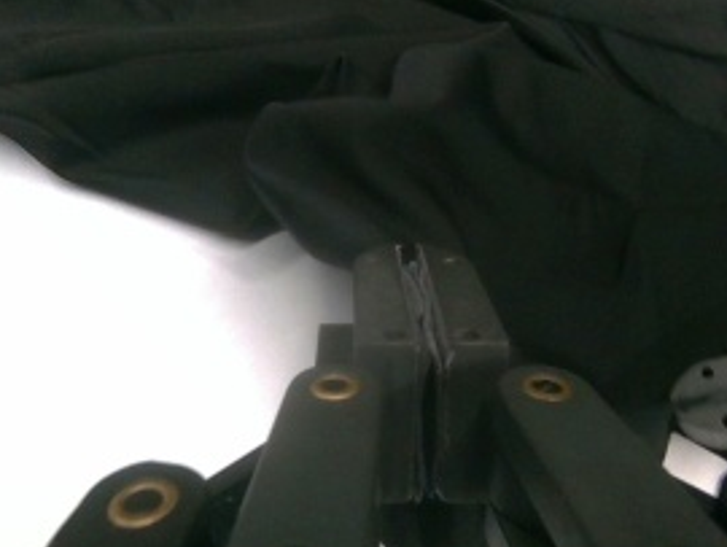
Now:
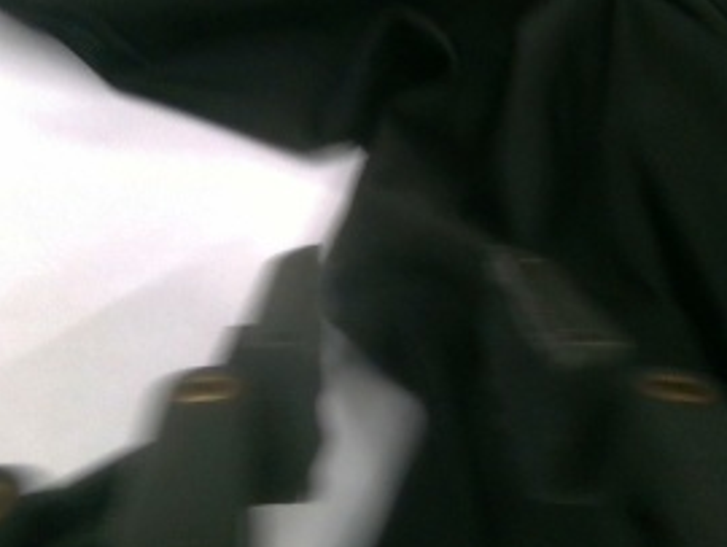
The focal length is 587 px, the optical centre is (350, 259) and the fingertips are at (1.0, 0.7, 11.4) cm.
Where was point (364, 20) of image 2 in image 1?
[301, 102]
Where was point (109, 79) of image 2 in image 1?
[63, 172]
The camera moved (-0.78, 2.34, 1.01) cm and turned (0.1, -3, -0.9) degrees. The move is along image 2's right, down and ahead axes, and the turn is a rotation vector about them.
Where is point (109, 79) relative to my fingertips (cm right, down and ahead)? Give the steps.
In image 1: (63, 172)
Lens distortion: small
Without the rotation = (63, 172) rotated by (-0.1, 3, 0.9) degrees = (102, 171)
Disparity in y = 171 - 79 = 92 px
Pixels from centre = 171 - 259 = -88 px
Depth = (focal length * move down - pixels from centre * move ahead) / disparity = (587 * 2.34 - (-88) * 1.01) / 92 = (1373.58 - (-88.88)) / 92 = 1462.46 / 92 = 15.9 cm
Right of the camera = (x - centre x) * depth / focal length = (109 - 350) * 15.9 / 587 = -6.5 cm
Down from the camera = (y - centre y) * depth / focal length = (79 - 259) * 15.9 / 587 = -4.9 cm
From the fingertips = (right, down, depth) - fingertips = (-6.5, -4.9, 15.9) - (1.0, 0.7, 11.4) = (-7.5, -5.6, 4.5) cm
Between the fingers? no
